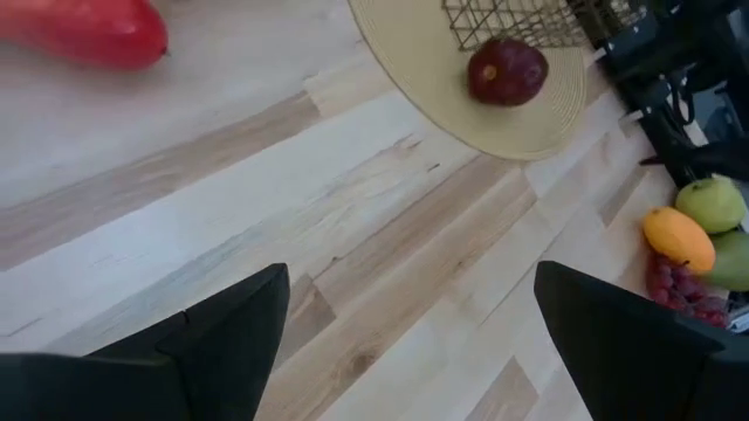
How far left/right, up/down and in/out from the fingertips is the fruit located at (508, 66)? 4.6 inches right, 2.6 inches up, 11.8 inches forward.
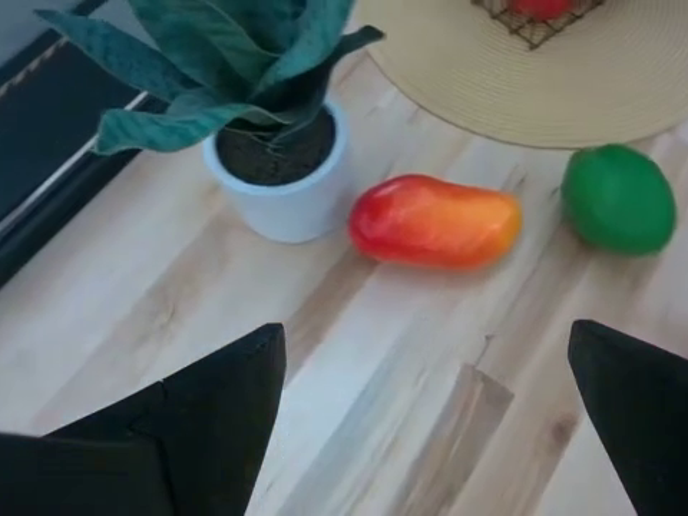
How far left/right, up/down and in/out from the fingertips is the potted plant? 3.3 inches left, 2.7 inches up, 6.0 inches forward.
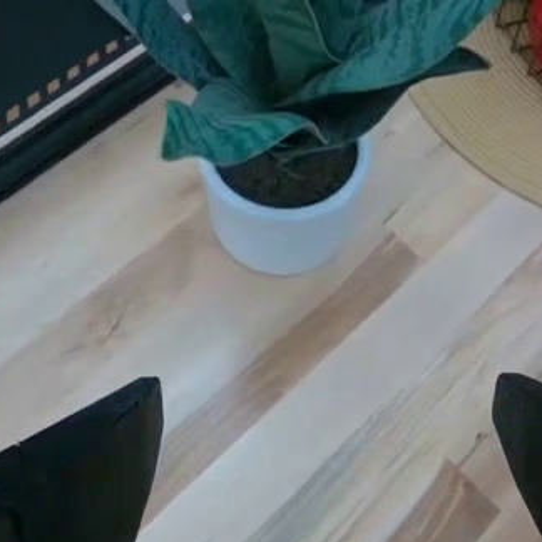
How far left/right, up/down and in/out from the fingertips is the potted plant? 0.1 inches left, 2.8 inches up, 5.8 inches forward.
